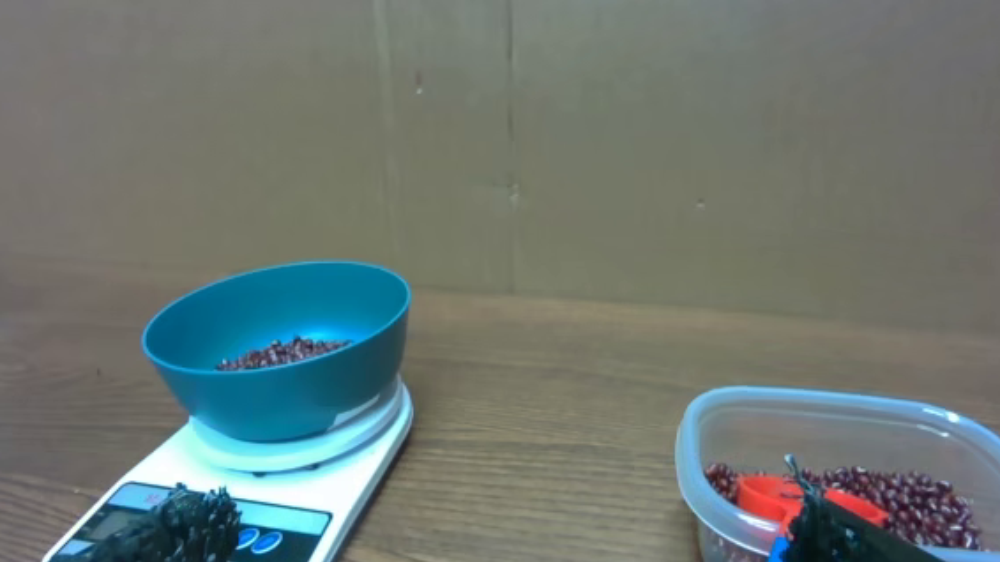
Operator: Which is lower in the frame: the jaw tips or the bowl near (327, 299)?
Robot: The jaw tips.
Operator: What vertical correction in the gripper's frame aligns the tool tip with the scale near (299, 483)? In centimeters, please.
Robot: 16.2 centimeters down.
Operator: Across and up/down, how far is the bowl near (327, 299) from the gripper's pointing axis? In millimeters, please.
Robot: 152 millimeters left, then 106 millimeters down.
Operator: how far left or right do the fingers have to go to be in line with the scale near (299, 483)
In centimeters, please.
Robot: 13.1 centimeters left.
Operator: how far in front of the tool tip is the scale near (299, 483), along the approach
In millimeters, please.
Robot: 196 millimeters.
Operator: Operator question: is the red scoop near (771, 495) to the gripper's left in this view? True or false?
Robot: False.
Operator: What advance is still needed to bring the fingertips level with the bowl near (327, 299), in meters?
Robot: 0.347 meters.
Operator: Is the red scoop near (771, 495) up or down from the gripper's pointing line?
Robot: Down.
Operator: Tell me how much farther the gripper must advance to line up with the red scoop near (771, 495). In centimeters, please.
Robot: 14.6 centimeters.
